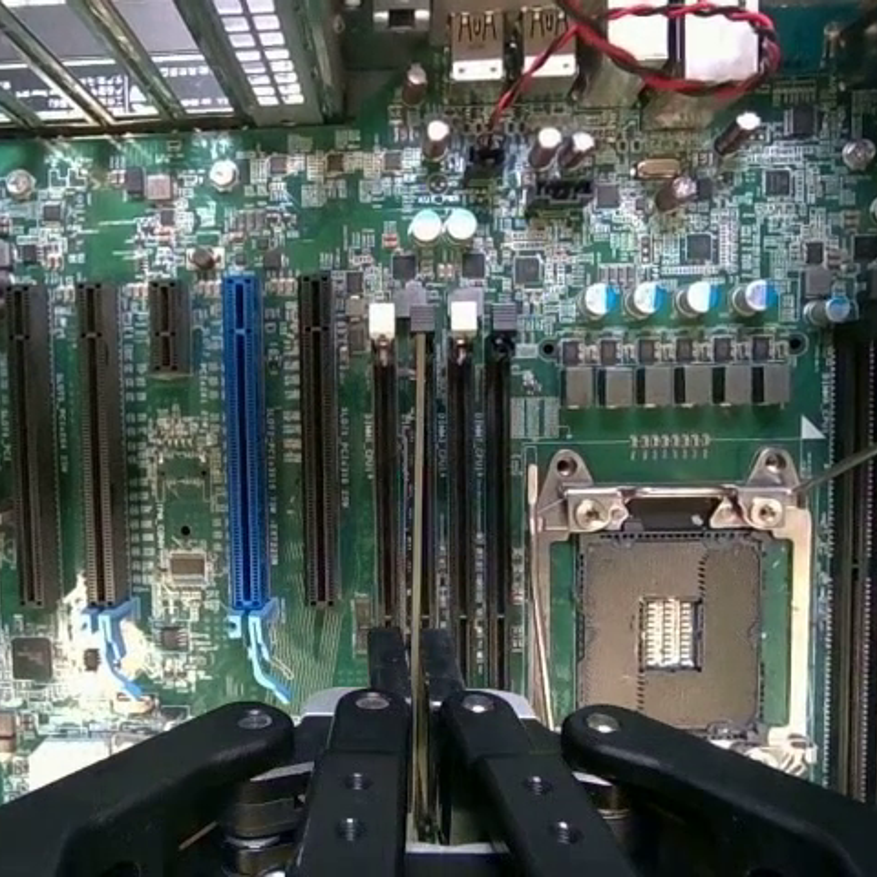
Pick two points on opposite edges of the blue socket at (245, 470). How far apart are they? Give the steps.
Actual size ≈ 9.0 cm
Opposite edges: (240, 273), (250, 612)
Apparent size = √((250 - 240)² + (612 - 273)²) = 339 px
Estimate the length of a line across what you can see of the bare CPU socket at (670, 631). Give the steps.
Actual size ≈ 4.8 cm
Opposite edges: (581, 631), (759, 631)
Apparent size = 759 - 581 = 178 px
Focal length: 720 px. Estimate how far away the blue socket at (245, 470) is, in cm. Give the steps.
Depth = focal length × actual size / apparent size = 720 × 9.0 / 339 = 19.1 cm
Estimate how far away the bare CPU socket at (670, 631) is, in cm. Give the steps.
Depth = focal length × actual size / apparent size = 720 × 4.8 / 178 = 19.4 cm
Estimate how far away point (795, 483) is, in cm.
19.2
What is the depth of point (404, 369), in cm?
19.4
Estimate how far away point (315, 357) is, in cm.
19.1
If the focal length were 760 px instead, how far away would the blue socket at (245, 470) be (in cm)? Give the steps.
Depth = focal length × actual size / apparent size = 760 × 9.0 / 339 = 20.2 cm
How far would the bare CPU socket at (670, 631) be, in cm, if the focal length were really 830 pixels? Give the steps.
Depth = focal length × actual size / apparent size = 830 × 4.8 / 178 = 22.4 cm
